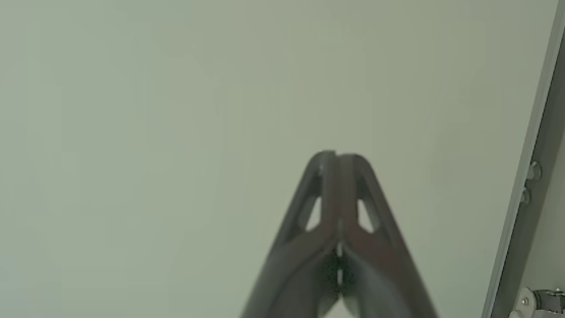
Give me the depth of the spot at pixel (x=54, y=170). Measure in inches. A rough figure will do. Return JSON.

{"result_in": 34}

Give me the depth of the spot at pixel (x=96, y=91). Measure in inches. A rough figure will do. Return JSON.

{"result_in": 31}

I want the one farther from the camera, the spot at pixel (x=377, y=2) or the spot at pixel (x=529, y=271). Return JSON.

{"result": "spot at pixel (x=529, y=271)"}

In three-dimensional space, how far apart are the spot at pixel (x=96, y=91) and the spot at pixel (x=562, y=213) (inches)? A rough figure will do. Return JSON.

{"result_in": 32}

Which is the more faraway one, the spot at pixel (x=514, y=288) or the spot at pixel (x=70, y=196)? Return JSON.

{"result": "spot at pixel (x=514, y=288)"}

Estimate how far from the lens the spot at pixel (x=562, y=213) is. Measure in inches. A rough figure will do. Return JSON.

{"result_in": 34}

